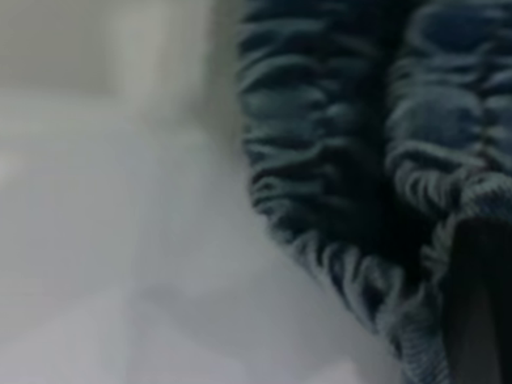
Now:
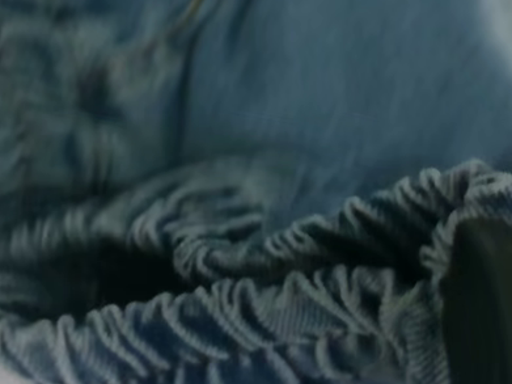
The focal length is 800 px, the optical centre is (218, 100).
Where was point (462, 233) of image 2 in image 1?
on the gripper
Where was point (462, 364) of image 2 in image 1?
on the gripper
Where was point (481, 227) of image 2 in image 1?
on the gripper
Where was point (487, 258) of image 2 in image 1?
on the gripper
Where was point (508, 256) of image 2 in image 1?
on the gripper
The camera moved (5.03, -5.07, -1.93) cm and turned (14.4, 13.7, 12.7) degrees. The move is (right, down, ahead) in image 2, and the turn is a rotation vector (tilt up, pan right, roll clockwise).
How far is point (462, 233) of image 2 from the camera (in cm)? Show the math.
Match in image 1: it moves with the camera, so can't triangulate
Estimated depth ≈ 12.2 cm
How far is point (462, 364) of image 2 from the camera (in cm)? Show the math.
Match in image 1: it moves with the camera, so can't triangulate
Estimated depth ≈ 11.7 cm
